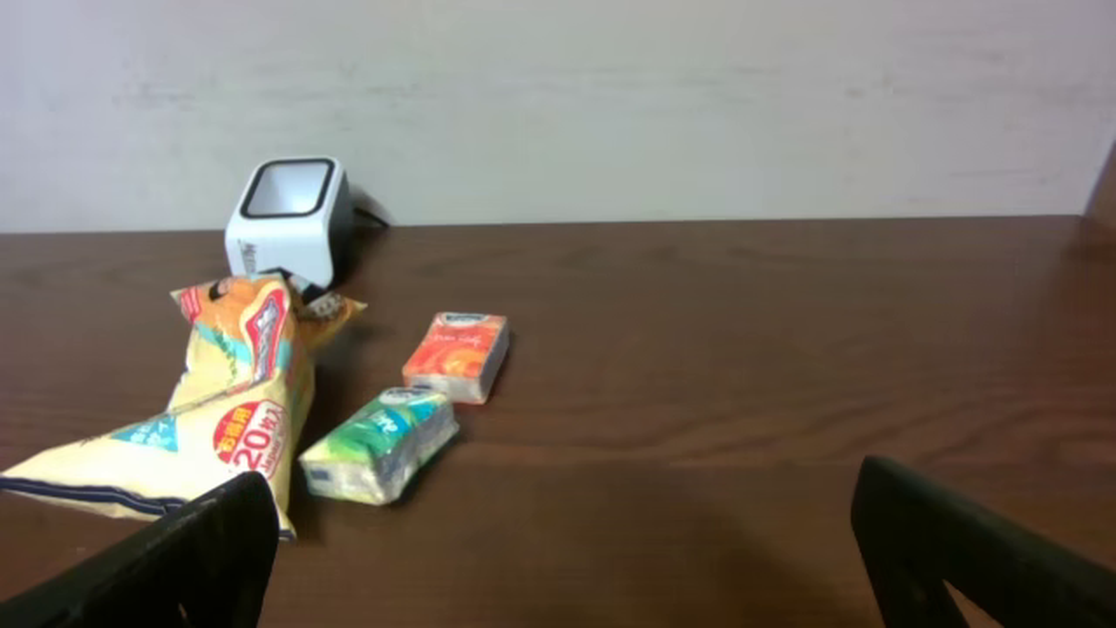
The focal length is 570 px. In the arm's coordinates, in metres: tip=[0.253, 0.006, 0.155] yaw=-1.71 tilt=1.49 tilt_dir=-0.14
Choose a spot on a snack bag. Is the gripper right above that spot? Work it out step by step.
Snack bag: at (133, 471)
Going straight down, the gripper lands: below the picture
Offset right in the picture ~ -0.197 m
Offset up in the picture ~ 0.122 m
Picture right, in the arm's axes = (cos(yaw), sin(yaw)) = (cos(-1.71), sin(-1.71)) = (-0.139, -0.990)
Picture up, in the arm's axes = (-sin(yaw), cos(yaw)) = (0.990, -0.139)
Move = offset right * picture right + offset up * picture up = -0.197 * (-0.139, -0.990) + 0.122 * (0.990, -0.139) = (0.148, 0.178) m
New position = tip + move = (0.253, 0.006) + (0.148, 0.178) = (0.401, 0.184) m
Length of the move = sqrt(0.148**2 + 0.178**2) = 0.231 m
Lined up (within 0.02 m)? 0.231 >= 0.02, so no
